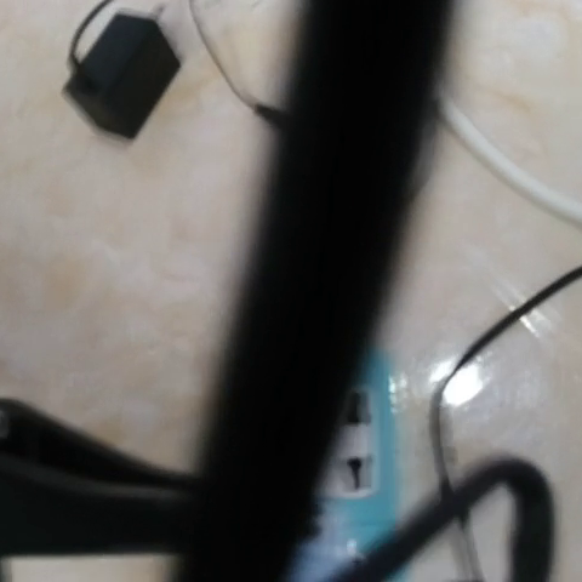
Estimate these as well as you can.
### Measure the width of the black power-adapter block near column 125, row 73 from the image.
1.5 inches

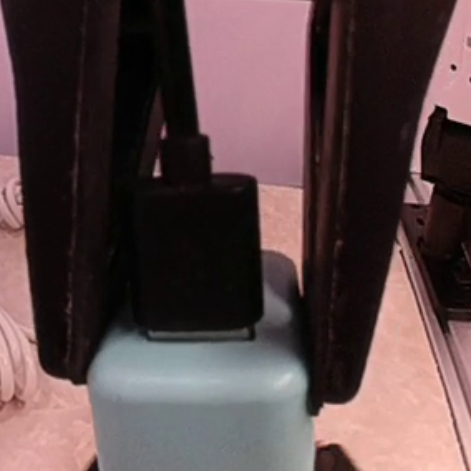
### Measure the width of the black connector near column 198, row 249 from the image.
0.6 inches

